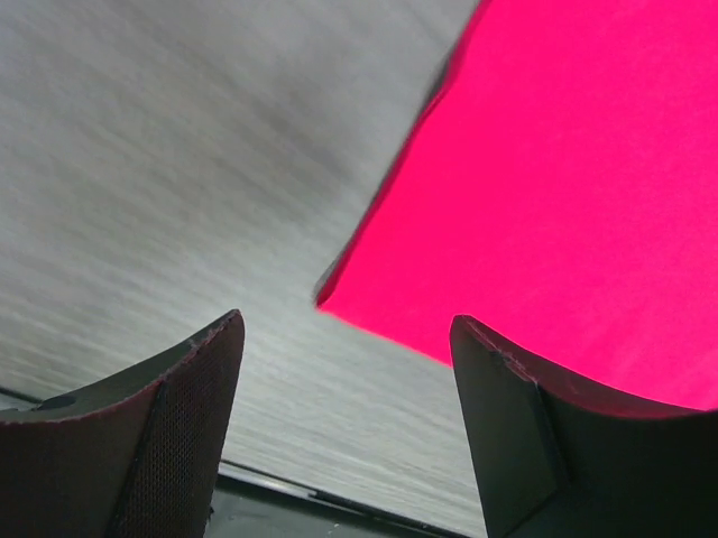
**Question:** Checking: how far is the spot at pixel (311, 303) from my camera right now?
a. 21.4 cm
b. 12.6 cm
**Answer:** a

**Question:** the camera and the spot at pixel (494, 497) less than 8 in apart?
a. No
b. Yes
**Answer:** b

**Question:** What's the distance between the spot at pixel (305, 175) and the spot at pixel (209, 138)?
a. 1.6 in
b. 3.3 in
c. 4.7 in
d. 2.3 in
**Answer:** a

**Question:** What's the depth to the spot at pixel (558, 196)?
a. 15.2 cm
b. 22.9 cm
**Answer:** b

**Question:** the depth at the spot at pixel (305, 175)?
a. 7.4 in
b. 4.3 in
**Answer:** a

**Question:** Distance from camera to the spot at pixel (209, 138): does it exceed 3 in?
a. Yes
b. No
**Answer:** a

